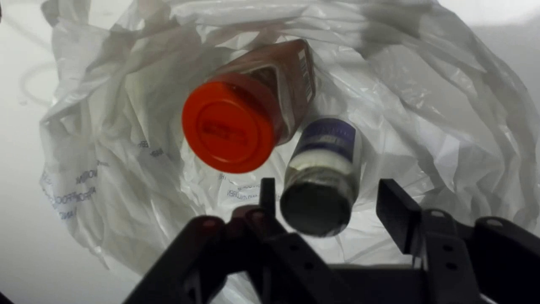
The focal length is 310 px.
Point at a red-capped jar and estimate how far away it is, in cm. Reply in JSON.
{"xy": [244, 110], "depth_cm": 12.8}
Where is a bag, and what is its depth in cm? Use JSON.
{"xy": [465, 97], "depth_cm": 19.7}
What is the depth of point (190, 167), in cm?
28.1
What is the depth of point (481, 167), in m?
0.199
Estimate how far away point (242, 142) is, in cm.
13.5
